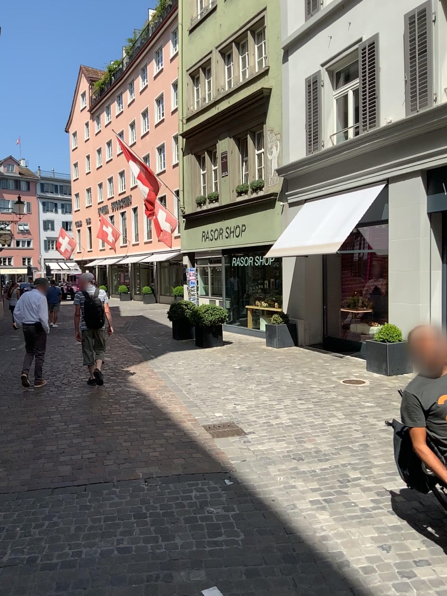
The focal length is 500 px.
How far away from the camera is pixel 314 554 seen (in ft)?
9.52

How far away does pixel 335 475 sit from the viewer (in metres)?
4.00

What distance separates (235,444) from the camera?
4691 mm

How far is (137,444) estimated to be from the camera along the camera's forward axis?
472 cm

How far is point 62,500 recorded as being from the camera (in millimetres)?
3592

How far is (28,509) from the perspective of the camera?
11.3 ft

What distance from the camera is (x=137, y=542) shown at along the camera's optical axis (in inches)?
119

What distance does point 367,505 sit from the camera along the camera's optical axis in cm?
349

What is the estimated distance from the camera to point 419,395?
122 inches

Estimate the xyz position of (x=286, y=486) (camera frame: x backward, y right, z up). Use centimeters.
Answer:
(-381, 47, -146)

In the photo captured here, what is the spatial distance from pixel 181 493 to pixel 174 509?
262 mm

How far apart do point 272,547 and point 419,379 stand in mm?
1376

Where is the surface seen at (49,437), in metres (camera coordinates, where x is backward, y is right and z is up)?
(-4.88, -1.73, -1.39)

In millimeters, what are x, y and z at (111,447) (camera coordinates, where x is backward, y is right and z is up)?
(-4648, -1055, -1411)
